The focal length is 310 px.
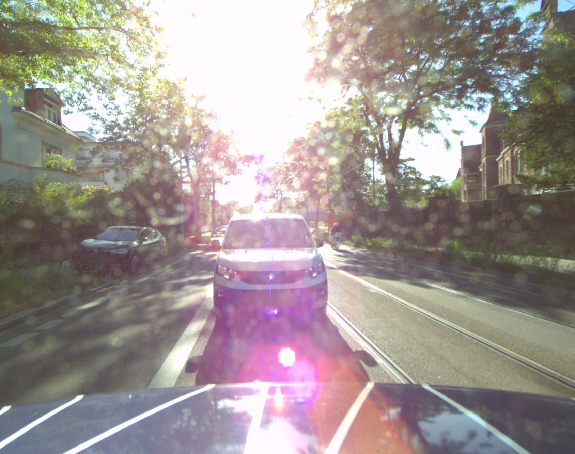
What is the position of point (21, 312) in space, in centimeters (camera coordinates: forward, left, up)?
(545, 500, -160)

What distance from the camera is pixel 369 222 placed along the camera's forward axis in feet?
92.1

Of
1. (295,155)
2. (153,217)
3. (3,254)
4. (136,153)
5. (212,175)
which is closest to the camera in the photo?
(3,254)

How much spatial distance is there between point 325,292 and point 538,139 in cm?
1543

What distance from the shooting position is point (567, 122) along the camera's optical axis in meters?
15.4

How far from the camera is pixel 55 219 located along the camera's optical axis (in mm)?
13303

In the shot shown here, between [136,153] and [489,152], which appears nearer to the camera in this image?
[136,153]

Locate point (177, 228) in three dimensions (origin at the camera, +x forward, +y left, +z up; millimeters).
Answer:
(33692, 12442, -128)

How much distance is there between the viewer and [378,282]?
888 cm

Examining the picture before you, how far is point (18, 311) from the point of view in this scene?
551 cm

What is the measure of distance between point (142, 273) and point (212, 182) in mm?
31809

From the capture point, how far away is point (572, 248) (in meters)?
10.8

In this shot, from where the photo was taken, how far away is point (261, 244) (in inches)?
262

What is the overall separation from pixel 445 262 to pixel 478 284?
3133 millimetres

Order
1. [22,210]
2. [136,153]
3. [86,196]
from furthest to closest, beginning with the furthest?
[86,196] > [136,153] > [22,210]

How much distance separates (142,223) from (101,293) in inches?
634

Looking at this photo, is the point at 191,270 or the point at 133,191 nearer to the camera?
the point at 191,270

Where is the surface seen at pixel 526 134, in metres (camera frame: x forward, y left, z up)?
(15.26, -10.99, 4.27)

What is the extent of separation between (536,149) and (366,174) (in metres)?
54.7

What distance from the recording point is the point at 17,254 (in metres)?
10.2

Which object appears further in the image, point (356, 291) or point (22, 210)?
point (22, 210)

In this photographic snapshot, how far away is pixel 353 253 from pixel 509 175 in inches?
1664

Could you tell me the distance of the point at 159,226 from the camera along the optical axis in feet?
86.2
